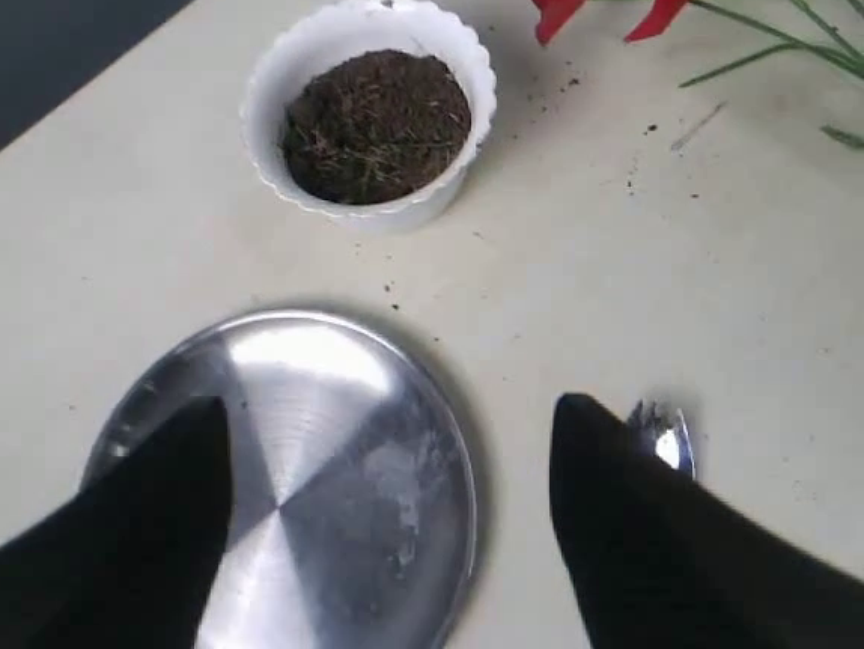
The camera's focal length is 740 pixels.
The arm's lateral step to align the jaws with the silver spoon is 13.0 centimetres to the right.
The round steel plate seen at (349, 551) lies ahead of the gripper tips, along the gripper axis, by 18.5 centimetres.
The gap between the jaw tips and the white scalloped pot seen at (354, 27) is about 30.6 centimetres.
To be in line with the round steel plate, the fingertips should slide 1.6 centimetres to the left.
